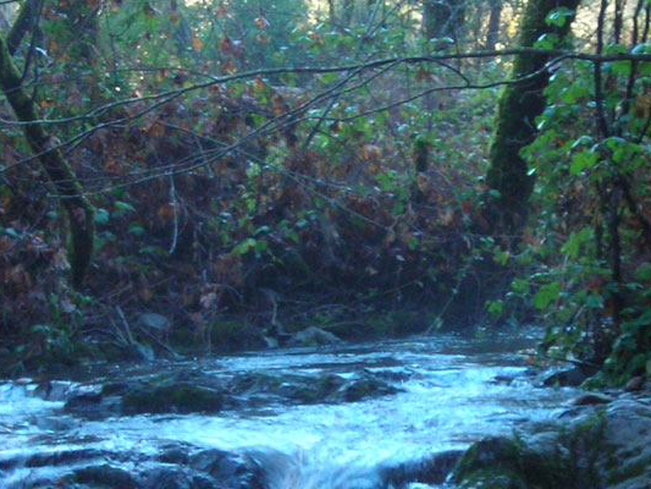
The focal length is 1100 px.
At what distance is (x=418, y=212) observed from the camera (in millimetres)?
14220

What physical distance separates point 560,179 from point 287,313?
7.53 meters

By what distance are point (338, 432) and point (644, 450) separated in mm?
2505

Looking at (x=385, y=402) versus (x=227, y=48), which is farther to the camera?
(x=227, y=48)

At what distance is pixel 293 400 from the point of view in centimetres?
893

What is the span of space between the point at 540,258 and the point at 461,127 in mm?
6486

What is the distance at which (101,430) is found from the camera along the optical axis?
7798 millimetres

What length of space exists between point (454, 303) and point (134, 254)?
4.46 metres

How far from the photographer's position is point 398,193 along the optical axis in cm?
1398

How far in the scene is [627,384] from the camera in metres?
7.39

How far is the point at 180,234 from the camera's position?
1470cm

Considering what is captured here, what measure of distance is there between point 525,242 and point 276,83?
5.23 meters

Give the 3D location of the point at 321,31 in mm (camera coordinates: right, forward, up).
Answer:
(-35, 12761, 2455)

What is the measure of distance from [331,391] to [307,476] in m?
2.35

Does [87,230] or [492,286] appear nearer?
[87,230]

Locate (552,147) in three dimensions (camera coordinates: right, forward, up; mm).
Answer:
(1712, 8181, 734)

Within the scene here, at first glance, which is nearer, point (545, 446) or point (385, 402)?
point (545, 446)

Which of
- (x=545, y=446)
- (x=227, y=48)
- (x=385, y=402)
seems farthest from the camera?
(x=227, y=48)

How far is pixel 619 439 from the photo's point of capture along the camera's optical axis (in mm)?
5577

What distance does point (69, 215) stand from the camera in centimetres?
1190

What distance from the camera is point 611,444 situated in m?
5.58

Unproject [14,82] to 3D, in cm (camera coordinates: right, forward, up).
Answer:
(-299, 1107, 157)

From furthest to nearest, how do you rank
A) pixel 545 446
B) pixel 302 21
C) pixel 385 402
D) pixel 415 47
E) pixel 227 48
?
1. pixel 302 21
2. pixel 415 47
3. pixel 227 48
4. pixel 385 402
5. pixel 545 446
